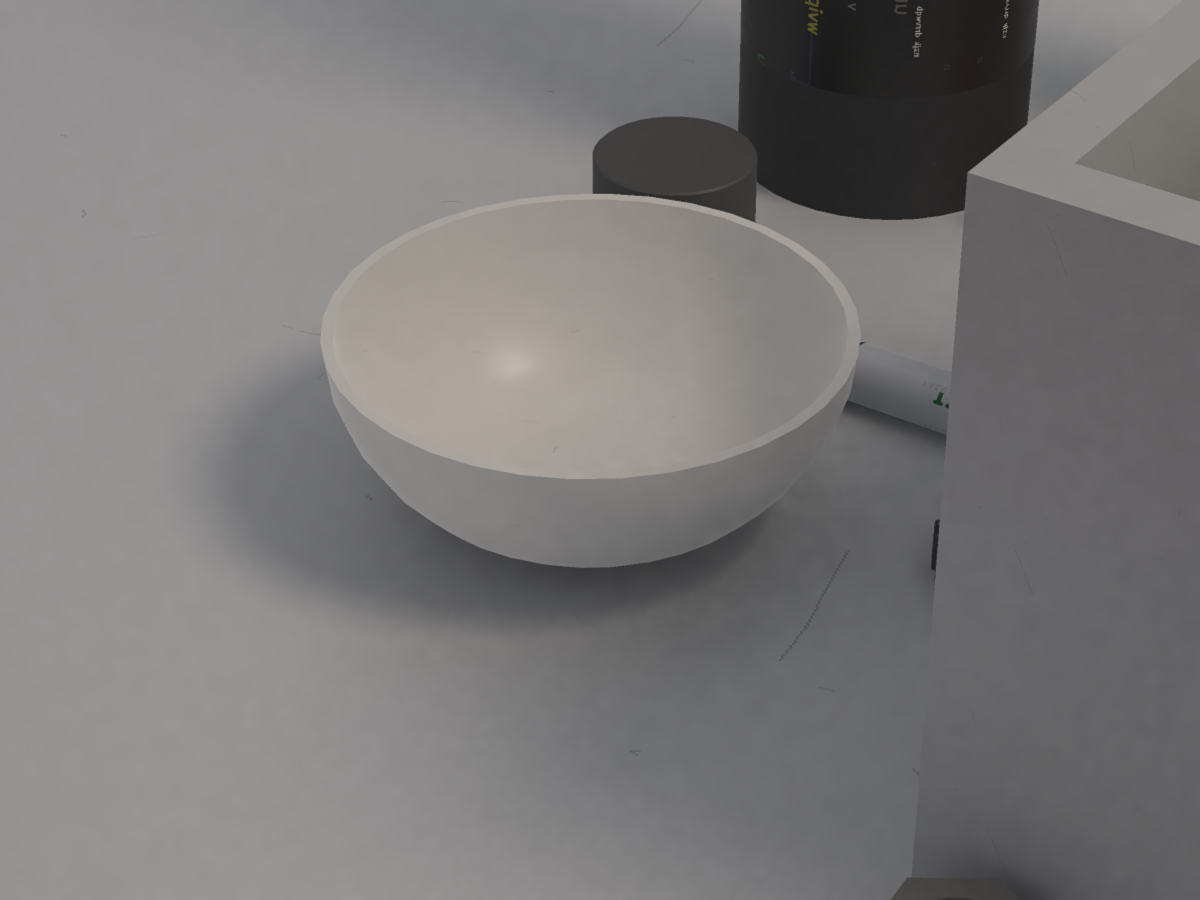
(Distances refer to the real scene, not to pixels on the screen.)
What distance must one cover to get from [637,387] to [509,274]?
1.77 inches

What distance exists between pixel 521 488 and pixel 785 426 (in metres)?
0.063

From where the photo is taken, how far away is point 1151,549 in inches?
19.66

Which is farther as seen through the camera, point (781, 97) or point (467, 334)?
point (781, 97)

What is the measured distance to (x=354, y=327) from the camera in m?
0.690

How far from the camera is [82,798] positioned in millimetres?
604

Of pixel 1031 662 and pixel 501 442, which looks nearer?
pixel 1031 662

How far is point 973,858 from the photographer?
565 millimetres

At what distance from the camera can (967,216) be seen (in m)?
0.489

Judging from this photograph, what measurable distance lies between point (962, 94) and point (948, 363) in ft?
0.302

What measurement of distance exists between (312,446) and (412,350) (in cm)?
3.7

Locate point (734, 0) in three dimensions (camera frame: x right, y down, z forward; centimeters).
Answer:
(4.6, -15.3, 93.9)

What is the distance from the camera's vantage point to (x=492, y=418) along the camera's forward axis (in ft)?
2.351

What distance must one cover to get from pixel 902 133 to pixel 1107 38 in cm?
14.8

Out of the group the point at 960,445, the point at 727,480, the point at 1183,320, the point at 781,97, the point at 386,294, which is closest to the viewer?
the point at 1183,320

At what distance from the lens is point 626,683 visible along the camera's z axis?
2.086ft

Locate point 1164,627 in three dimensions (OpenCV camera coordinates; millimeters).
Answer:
(104, 33, 506)

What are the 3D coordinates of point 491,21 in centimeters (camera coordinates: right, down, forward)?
(-3.6, -14.4, 92.6)

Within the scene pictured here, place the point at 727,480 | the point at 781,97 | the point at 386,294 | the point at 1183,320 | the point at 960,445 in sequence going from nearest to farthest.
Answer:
the point at 1183,320 < the point at 960,445 < the point at 727,480 < the point at 386,294 < the point at 781,97

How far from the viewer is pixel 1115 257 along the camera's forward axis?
0.474 metres

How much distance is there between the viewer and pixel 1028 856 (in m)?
0.555

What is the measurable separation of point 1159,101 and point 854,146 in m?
0.293

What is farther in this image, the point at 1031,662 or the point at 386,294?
the point at 386,294
